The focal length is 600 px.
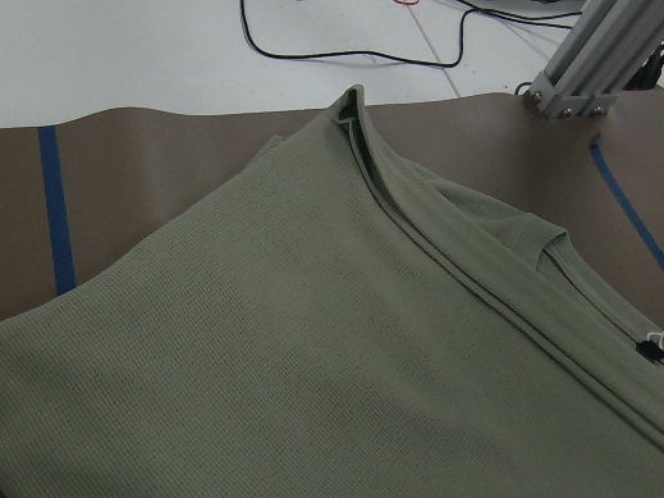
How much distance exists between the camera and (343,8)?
0.688 m

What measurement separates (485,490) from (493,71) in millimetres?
515

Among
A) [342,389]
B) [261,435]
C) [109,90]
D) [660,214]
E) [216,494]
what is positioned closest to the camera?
[216,494]

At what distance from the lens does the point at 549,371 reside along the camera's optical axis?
0.360 meters

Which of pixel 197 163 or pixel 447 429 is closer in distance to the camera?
pixel 447 429

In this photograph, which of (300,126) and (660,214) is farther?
(660,214)

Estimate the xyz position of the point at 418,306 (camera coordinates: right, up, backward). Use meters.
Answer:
(0.053, -0.035, -0.362)

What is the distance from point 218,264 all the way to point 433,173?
0.569 ft

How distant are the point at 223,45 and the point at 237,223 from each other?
12.34 inches

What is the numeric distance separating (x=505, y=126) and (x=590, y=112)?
0.079 m

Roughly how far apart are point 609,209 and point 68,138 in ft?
1.252

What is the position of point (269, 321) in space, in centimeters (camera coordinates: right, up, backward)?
(-3.5, -4.1, -33.1)

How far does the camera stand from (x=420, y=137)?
44.4cm

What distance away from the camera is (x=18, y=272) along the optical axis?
0.310m

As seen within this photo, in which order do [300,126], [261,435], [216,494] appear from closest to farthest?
1. [216,494]
2. [261,435]
3. [300,126]

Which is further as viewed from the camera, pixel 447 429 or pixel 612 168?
pixel 612 168

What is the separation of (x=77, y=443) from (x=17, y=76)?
1.242 feet

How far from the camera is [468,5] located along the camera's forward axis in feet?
2.471

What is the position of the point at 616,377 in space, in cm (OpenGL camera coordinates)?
(17.3, -7.8, -36.8)

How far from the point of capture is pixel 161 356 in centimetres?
30.5

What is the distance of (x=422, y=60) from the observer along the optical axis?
0.671 metres

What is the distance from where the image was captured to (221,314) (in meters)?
0.327

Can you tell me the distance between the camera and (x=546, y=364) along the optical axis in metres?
0.363
